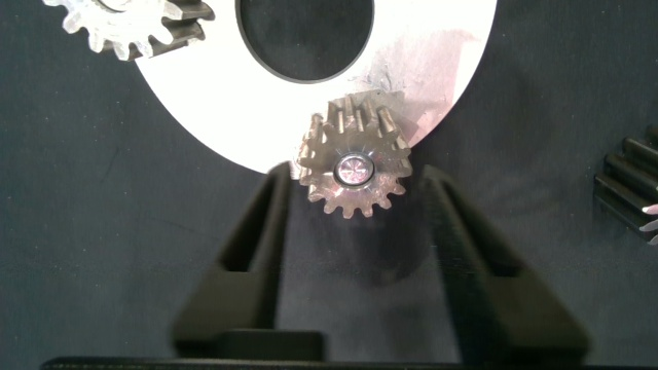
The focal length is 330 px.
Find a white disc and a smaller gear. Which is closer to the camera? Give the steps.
White disc: at (206, 113), depth ≈ 14.1 cm
Smaller gear: at (354, 169), depth ≈ 11.1 cm
Comparison: 11.1 < 14.1
Closer: smaller gear
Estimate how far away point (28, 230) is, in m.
0.178
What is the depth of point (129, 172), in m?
0.161
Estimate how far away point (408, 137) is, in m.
0.144
